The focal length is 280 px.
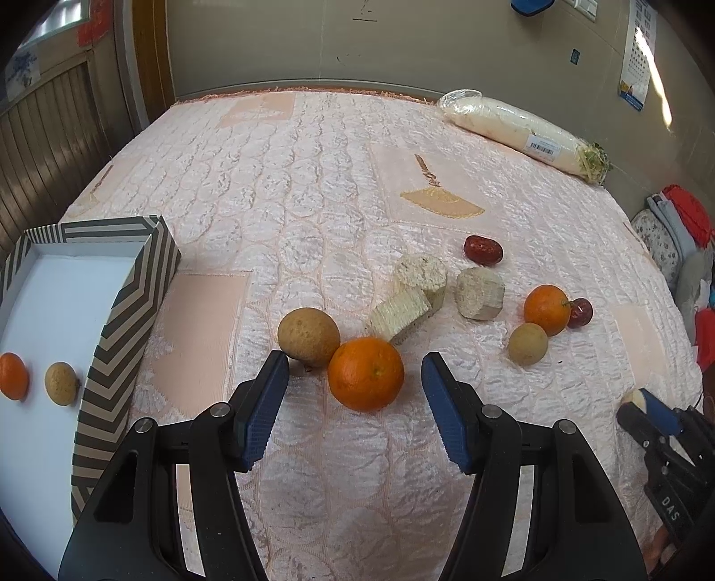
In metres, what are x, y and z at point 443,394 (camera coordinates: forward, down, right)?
(0.088, 0.036, 0.031)

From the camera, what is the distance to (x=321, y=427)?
0.367 ft

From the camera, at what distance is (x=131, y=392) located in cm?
10.1

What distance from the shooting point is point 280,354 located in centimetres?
11.2

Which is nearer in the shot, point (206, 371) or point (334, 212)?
point (206, 371)

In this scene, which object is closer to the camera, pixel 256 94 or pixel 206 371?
pixel 206 371

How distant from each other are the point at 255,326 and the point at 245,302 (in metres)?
0.016

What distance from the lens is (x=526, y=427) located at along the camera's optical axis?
68 millimetres

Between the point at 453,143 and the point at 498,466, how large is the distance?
35.8cm

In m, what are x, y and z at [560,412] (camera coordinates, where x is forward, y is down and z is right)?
(0.119, 0.072, 0.124)

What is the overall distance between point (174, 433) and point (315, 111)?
0.390 metres

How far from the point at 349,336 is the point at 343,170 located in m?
0.159

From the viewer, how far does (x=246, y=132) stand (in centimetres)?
27.0

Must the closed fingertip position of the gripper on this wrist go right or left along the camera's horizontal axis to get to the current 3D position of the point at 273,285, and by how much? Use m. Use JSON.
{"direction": "left", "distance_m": 0.045}

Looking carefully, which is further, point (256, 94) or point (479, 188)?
point (256, 94)

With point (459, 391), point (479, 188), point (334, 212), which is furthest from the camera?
point (479, 188)

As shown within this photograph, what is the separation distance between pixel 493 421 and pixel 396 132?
32.7 cm

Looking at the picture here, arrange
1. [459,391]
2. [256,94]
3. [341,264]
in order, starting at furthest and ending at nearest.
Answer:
1. [256,94]
2. [341,264]
3. [459,391]

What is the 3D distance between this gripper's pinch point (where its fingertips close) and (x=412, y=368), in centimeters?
3.0

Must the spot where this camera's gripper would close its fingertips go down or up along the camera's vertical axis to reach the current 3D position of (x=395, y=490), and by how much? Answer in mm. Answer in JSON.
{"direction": "down", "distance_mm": 52}

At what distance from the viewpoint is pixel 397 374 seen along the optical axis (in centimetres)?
10.6

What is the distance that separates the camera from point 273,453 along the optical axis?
102 millimetres

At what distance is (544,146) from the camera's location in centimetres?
29.4

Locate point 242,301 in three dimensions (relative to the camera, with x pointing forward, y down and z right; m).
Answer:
(0.143, 0.005, -0.061)

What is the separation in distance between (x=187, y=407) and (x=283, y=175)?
0.626 ft

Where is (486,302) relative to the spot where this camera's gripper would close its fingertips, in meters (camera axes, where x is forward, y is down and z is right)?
(0.006, -0.029, 0.072)

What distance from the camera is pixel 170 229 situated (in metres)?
0.171
